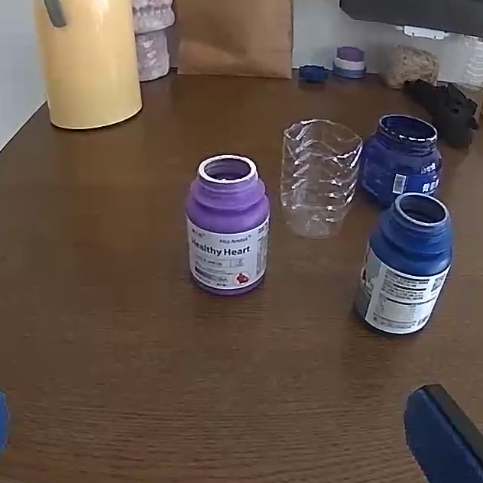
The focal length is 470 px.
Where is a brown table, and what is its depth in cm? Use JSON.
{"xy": [132, 376], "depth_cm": 32.1}
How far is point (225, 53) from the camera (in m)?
0.79
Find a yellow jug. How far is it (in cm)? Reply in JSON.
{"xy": [86, 24], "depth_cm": 55.2}
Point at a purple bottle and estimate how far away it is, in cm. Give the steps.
Pixel: (228, 227)
Edge pixels: (227, 154), (227, 296)
Apparent size = 296 - 154 = 142 px
Physical size ≈ 11.1 cm
Depth = focal length × physical size / apparent size = 470 × 11.1 / 142 = 36.7 cm
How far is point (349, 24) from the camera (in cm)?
78.8
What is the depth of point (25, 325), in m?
0.36
